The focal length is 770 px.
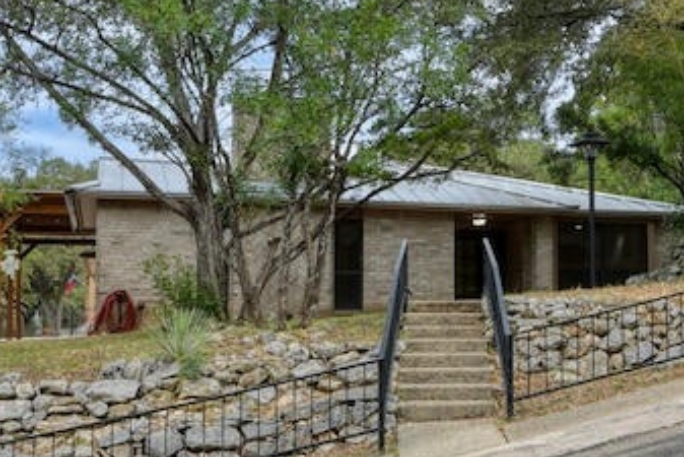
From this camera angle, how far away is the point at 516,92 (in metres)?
17.3

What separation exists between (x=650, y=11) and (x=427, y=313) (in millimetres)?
5804

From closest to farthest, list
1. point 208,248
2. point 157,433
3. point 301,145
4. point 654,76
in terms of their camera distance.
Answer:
point 157,433 → point 301,145 → point 208,248 → point 654,76

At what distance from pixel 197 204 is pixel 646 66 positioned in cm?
944

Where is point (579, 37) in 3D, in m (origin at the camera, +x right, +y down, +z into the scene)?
(5.38, -4.28, 18.04)

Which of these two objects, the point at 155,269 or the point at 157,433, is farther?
the point at 155,269

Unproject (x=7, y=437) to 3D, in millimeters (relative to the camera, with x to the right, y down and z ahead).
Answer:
(-4113, 2567, 9268)

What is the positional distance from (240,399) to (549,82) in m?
12.1

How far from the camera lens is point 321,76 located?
11.4 meters

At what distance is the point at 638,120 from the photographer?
20.5 metres

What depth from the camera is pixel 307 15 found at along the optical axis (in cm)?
1195

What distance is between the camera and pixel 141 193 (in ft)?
54.6

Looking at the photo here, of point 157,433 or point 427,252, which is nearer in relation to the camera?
point 157,433

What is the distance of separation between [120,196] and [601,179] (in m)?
23.3

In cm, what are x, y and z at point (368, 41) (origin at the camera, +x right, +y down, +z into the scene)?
(36, -257, 1102)

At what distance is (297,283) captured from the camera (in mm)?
17402

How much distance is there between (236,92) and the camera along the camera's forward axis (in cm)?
1145

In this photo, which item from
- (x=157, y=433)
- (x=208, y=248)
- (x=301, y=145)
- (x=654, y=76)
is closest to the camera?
(x=157, y=433)

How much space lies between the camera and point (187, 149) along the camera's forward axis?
1297cm

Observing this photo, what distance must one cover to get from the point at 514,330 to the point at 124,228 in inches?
387

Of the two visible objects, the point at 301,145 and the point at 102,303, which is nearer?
the point at 301,145

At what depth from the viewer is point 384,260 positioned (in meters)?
18.3

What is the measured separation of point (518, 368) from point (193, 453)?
14.0ft
